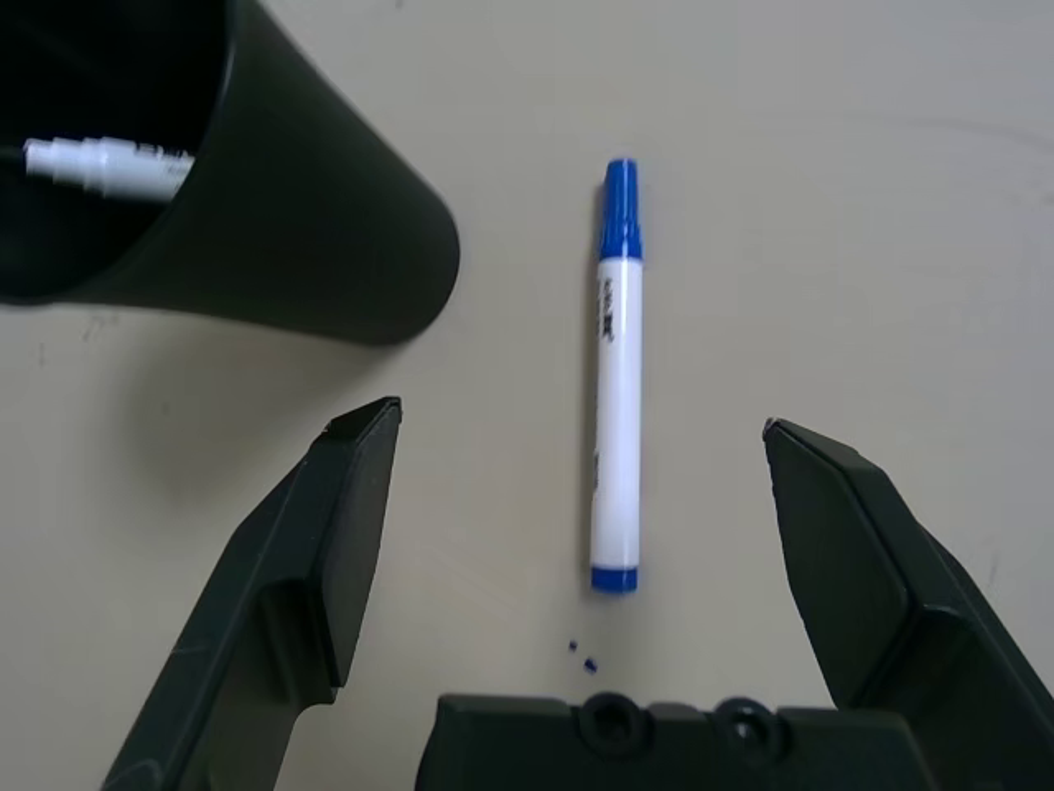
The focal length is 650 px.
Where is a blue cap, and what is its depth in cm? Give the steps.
Location: (620, 234)
Opposite edges: (620, 160), (620, 256)
Apparent size = 256 - 160 = 96 px
True size ≈ 3.0 cm
Depth = focal length · true size / apparent size = 650 · 3.0 / 96 = 20.3 cm
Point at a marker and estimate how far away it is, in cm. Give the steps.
Location: (620, 272)
Opposite edges: (615, 592), (620, 160)
Apparent size = √((620 - 615)² + (592 - 160)²) = 432 px
True size ≈ 12.9 cm
Depth = focal length · true size / apparent size = 650 · 12.9 / 432 = 19.4 cm
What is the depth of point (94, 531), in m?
0.264
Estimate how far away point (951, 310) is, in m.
0.174
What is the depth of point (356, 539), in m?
0.092
